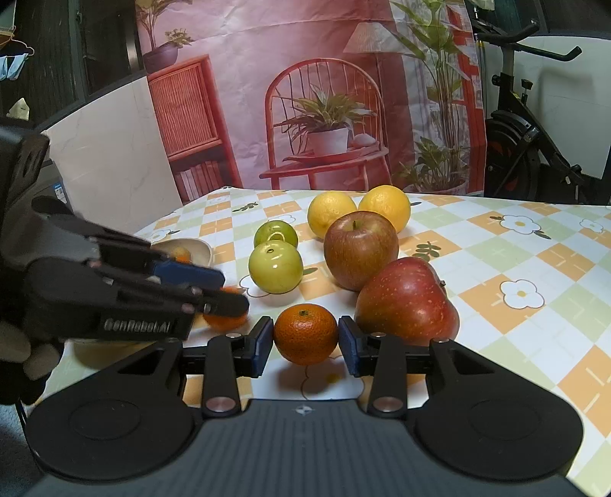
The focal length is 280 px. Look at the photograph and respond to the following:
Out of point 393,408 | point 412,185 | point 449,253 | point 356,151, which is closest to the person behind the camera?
point 393,408

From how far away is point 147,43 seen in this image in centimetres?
62.3

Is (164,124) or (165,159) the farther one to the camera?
(165,159)

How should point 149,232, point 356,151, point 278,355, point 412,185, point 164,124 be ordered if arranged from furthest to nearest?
point 412,185, point 356,151, point 164,124, point 149,232, point 278,355

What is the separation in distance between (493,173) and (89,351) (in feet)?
4.882

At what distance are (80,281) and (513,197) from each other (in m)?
1.435

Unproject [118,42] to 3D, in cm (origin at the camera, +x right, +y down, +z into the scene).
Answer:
(-93.3, -105.2, 90.8)

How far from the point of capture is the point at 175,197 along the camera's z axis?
115.3 cm

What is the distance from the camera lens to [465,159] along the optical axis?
102.9 cm

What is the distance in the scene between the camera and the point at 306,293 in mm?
250

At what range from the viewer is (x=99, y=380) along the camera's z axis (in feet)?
0.177

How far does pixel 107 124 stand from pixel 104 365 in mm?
1208

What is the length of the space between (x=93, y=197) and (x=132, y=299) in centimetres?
133.1

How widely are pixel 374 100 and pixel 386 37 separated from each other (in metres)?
0.258

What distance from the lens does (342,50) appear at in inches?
30.23

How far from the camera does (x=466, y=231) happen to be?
0.287m

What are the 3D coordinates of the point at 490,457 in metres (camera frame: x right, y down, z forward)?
(0.034, 0.038, 0.033)

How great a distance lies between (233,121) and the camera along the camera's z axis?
80.9 centimetres

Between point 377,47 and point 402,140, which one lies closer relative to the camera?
point 377,47

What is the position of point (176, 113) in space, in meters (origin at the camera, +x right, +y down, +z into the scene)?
(-0.396, -0.429, 0.752)

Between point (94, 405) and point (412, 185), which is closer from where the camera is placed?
point (94, 405)

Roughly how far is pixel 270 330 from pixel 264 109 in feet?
2.772

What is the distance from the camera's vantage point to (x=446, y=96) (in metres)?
0.899
